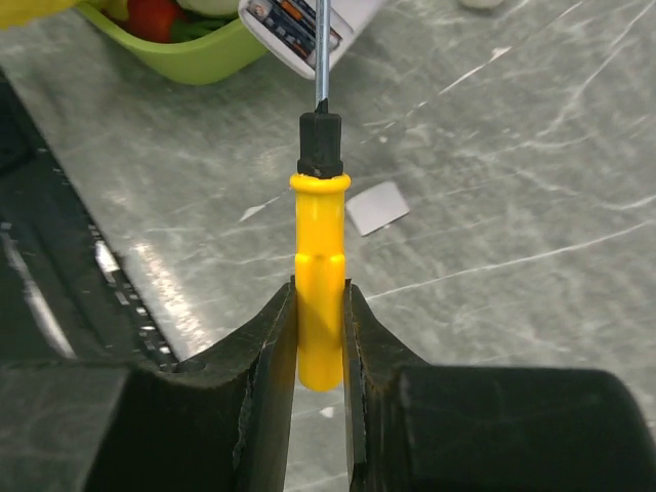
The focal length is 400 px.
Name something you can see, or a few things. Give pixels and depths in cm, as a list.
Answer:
- small grey cover (378, 208): 35.6 cm
- yellow screwdriver (318, 277): 12.8 cm
- green bowl (195, 62): 32.4 cm
- batteries (283, 17): 19.6 cm

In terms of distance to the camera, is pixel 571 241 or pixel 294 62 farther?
pixel 571 241

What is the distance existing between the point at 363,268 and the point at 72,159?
0.914ft

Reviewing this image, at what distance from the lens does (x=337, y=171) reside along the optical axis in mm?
121

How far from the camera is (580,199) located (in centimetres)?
37.4

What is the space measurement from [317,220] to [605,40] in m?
0.467

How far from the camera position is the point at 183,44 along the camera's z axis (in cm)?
30.3

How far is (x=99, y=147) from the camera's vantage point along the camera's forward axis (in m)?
0.364

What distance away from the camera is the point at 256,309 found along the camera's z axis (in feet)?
1.095

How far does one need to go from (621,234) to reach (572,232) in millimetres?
47

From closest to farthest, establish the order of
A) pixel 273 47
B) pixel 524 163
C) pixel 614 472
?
pixel 614 472
pixel 273 47
pixel 524 163

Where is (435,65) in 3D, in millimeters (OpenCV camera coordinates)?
(100, -180, 404)

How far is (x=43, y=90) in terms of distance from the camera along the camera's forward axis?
1.233 ft

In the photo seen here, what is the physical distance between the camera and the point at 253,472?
61 mm

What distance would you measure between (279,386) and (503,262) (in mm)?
329

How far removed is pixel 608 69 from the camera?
1.358 feet

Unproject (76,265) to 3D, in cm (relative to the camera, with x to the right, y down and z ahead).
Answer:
(-21.7, 1.9, 33.4)

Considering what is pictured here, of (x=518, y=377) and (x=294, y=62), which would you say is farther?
(x=294, y=62)
